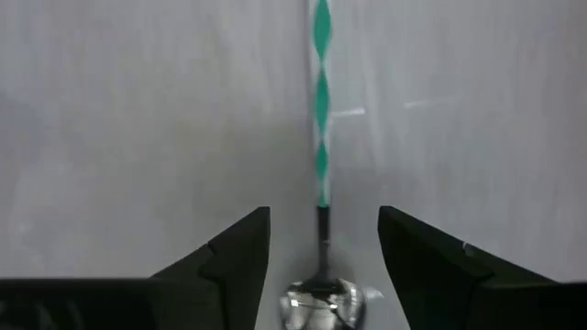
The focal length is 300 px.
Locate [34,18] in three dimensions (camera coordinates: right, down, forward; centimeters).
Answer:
(-11.6, -6.6, 13.2)

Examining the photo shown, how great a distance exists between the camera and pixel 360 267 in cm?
13.6

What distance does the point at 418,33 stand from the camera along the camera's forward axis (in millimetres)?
130

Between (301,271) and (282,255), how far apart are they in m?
0.012

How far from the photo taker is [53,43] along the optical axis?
132 mm

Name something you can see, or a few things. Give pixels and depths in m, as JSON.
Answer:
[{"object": "green-striped spoon", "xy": [320, 137], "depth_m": 0.133}]

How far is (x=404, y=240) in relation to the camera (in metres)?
0.085

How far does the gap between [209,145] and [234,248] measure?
0.074 meters

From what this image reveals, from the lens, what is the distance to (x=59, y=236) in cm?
13.8

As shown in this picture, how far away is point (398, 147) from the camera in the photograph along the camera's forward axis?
0.437ft

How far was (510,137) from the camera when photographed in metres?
0.132

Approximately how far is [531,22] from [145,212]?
192 mm

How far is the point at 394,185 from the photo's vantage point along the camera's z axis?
134mm

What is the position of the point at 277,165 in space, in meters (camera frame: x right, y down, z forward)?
(-0.008, 0.000, 0.134)

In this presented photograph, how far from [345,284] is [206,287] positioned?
0.099m
